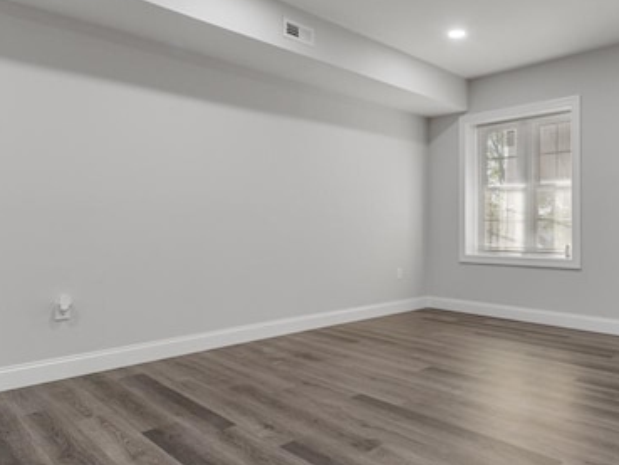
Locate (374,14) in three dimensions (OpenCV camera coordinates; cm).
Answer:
(53, -173, 393)

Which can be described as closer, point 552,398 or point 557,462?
point 557,462

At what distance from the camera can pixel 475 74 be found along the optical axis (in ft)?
17.5

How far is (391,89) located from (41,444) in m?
3.82

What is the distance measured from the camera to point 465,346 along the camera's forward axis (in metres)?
3.98

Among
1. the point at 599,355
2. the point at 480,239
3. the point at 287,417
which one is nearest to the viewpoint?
the point at 287,417

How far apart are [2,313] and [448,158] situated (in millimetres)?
4406

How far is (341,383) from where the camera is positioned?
315 cm

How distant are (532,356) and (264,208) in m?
2.50

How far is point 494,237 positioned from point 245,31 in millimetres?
3485

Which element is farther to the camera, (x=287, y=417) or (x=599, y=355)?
(x=599, y=355)

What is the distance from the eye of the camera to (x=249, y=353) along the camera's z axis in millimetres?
4026

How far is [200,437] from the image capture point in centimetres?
246

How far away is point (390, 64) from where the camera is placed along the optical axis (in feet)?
15.2

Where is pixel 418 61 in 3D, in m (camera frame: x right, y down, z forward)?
(1.11, -1.72, 4.95)

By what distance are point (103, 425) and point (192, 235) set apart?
1.72 metres

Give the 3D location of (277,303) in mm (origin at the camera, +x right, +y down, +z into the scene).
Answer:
(-251, 618, 4639)

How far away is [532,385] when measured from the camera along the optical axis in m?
2.95

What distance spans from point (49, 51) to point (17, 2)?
31cm

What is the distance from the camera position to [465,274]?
18.3 feet

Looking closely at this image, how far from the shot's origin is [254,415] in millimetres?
2698

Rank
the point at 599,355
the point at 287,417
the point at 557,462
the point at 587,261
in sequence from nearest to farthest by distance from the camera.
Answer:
the point at 557,462 → the point at 287,417 → the point at 599,355 → the point at 587,261

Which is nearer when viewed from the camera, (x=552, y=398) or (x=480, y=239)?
(x=552, y=398)
